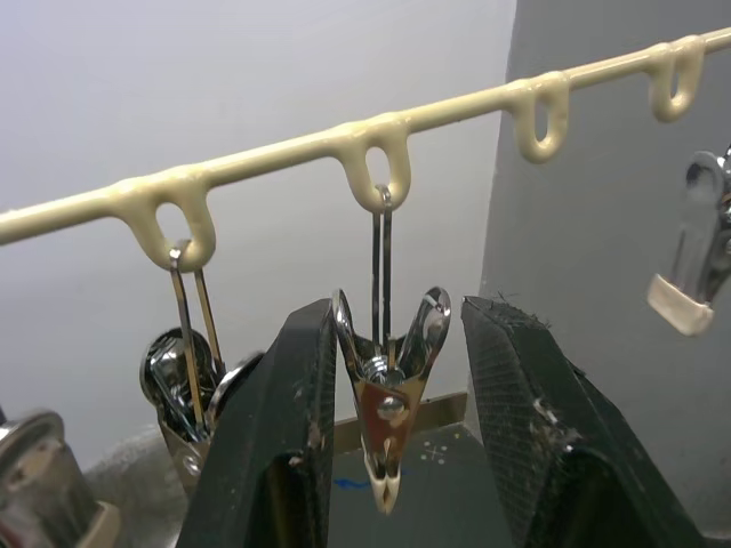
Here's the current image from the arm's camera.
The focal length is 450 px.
The vector from the metal clip at (x=386, y=393) to pixel (x=525, y=347) has a length of 39 millimeters.
The vector from pixel (x=264, y=370) to pixel (x=546, y=349) has a length of 47 millimeters.
The vector from pixel (x=42, y=420) to pixel (x=562, y=77) has a length of 166 millimeters.
The vector from pixel (x=523, y=356) to pixel (x=498, y=368) has a length of 8 millimeters.
The metal clip at (x=386, y=393) lies at roughly 102 millimeters from the camera.
From the viewpoint of this photo, pixel (x=523, y=356) is 72 millimeters away.
Relative to pixel (x=525, y=347), pixel (x=562, y=77) is further back by 43 millimeters.
Along the optical axis, pixel (x=42, y=420) is offset behind pixel (x=546, y=349) by 48 millimeters.
